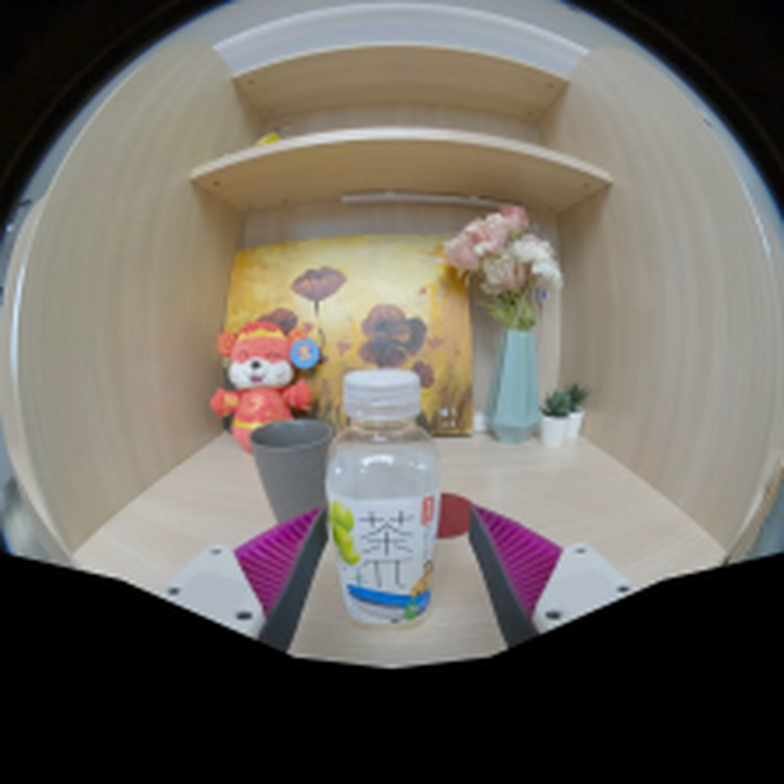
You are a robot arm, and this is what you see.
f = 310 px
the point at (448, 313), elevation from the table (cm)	23
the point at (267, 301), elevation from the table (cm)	27
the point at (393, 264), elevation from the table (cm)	33
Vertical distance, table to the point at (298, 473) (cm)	8
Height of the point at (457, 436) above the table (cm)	0
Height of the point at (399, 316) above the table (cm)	23
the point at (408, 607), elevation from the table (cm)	4
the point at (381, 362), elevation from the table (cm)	14
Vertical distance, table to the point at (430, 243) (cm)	38
